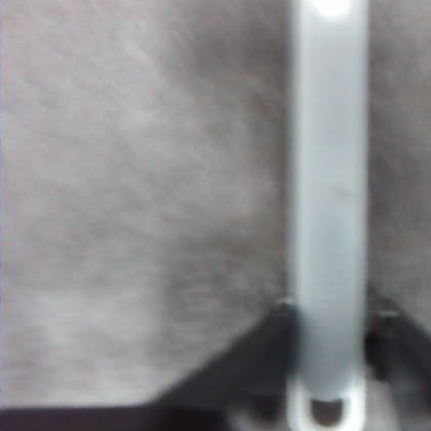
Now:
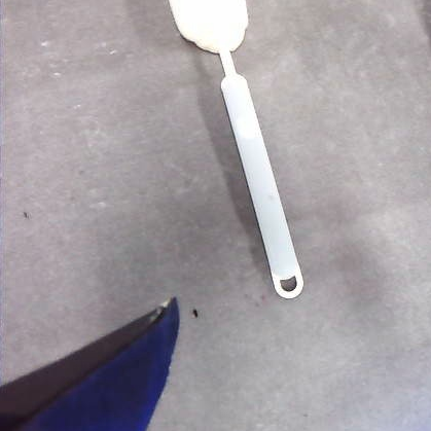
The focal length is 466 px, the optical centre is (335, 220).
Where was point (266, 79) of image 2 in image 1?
out of view
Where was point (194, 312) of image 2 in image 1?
hidden
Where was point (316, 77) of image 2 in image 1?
out of view
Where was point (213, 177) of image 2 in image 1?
[220, 99]
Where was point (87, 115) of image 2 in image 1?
out of view
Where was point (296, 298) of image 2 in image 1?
out of view
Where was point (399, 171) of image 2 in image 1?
out of view
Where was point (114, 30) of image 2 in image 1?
out of view
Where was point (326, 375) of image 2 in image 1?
out of view
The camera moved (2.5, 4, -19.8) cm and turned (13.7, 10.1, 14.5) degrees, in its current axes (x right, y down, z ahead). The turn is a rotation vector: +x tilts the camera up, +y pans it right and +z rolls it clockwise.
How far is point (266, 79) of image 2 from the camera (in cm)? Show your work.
Same point in image 1: out of view, so can't triangulate
Estimated depth ≈ 37.1 cm
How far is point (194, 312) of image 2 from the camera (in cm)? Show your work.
Same point in image 1: hidden, so can't triangulate
Estimated depth ≈ 29.3 cm
